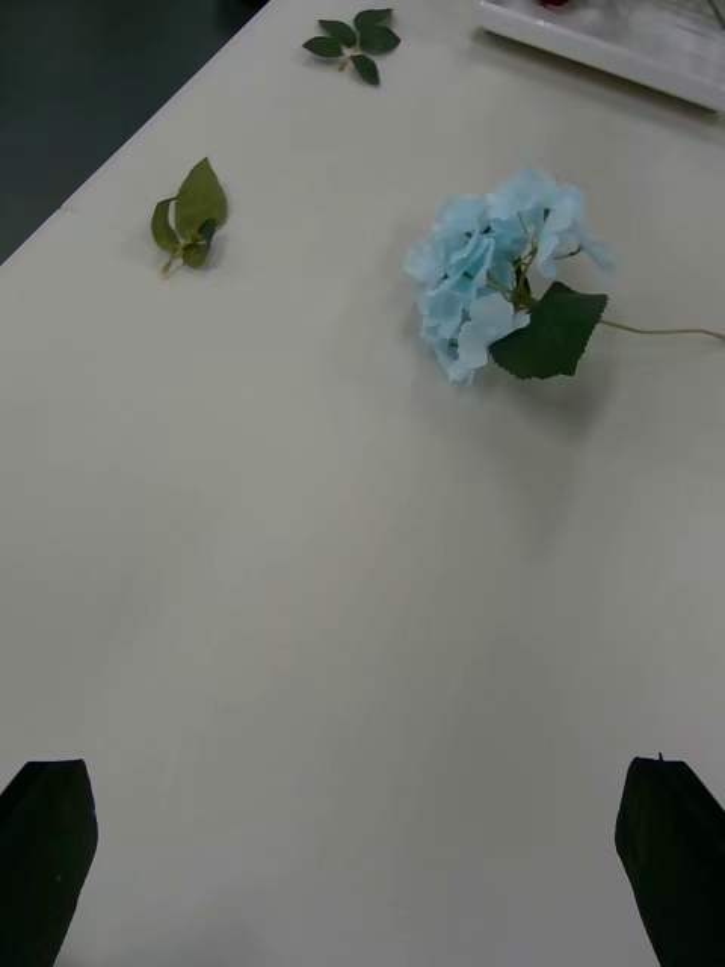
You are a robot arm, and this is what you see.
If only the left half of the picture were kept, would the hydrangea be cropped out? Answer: yes
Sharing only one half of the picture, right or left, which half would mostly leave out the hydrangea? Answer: left
